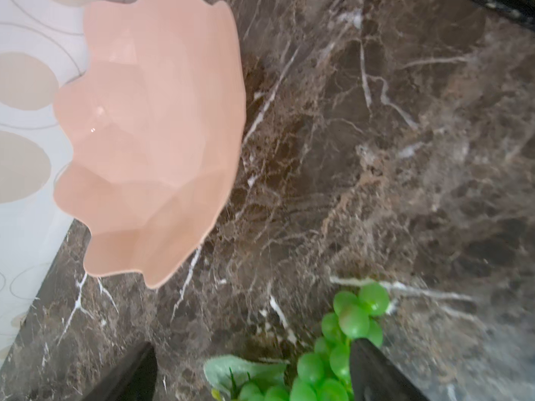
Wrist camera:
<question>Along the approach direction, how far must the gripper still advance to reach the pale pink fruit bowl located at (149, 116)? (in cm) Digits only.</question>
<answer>24.0</answer>
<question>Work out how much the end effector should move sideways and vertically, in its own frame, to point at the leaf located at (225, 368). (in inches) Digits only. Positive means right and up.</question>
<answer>-0.9, -4.8</answer>
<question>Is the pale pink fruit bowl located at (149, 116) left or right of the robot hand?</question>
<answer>left</answer>
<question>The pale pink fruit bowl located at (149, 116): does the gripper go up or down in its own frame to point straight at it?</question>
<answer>up</answer>
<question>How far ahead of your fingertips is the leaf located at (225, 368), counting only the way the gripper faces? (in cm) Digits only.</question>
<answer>7.3</answer>
